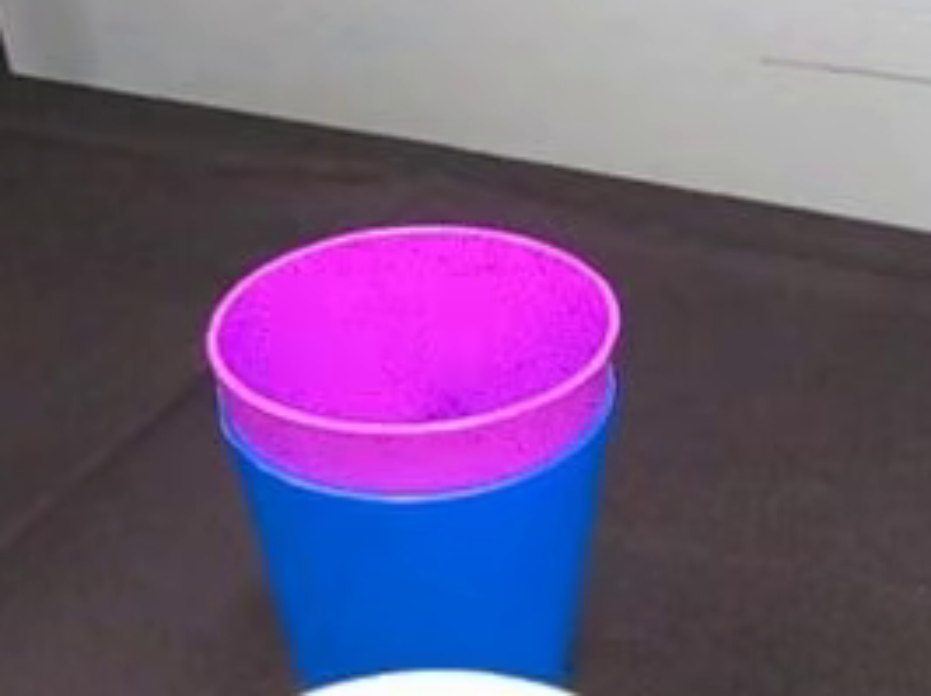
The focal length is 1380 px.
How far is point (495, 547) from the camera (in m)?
0.205
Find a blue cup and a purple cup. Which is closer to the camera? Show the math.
Blue cup: at (463, 578), depth ≈ 20.7 cm
Purple cup: at (400, 358), depth ≈ 24.8 cm
Compare the depths: 20.7 < 24.8
Closer: blue cup
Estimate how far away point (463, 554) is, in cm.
20.3
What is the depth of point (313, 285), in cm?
23.5
